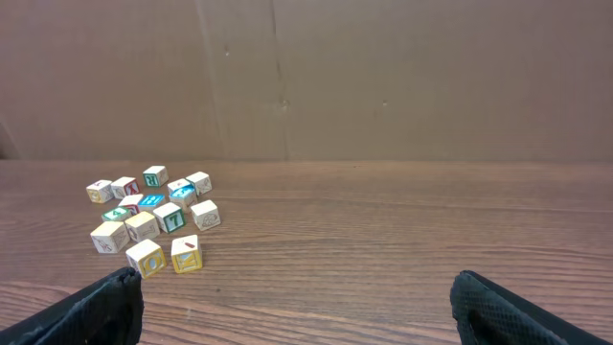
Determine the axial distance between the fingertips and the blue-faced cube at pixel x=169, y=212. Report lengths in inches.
12.0 inches
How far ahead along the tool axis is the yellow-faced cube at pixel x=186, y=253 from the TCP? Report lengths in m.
0.218 meters
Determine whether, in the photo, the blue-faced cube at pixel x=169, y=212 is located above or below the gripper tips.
Above
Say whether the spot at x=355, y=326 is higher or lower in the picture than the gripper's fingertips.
Lower
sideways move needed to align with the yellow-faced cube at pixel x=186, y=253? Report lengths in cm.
13.9 centimeters to the left
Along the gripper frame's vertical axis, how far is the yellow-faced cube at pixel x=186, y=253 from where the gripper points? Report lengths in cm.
16.7 centimeters down
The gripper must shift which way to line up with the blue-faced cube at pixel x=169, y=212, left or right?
Left
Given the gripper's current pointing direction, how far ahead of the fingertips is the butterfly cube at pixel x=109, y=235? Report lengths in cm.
26.0 centimeters
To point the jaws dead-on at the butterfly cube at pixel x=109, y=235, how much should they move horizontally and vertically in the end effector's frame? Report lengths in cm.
25.7 centimeters to the left, 17.4 centimeters down
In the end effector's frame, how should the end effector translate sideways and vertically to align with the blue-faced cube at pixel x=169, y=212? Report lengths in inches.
7.6 inches to the left, 6.5 inches down
